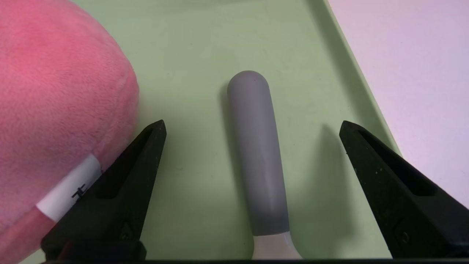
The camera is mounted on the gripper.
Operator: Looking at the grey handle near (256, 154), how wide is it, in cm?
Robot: about 2.2 centimetres
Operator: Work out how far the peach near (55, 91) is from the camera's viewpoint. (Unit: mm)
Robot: about 70 millimetres
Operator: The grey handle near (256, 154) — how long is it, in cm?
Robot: about 8.4 centimetres
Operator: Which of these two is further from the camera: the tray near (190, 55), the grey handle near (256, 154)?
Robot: the tray
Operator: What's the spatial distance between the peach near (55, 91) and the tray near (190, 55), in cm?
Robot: about 10.0 centimetres
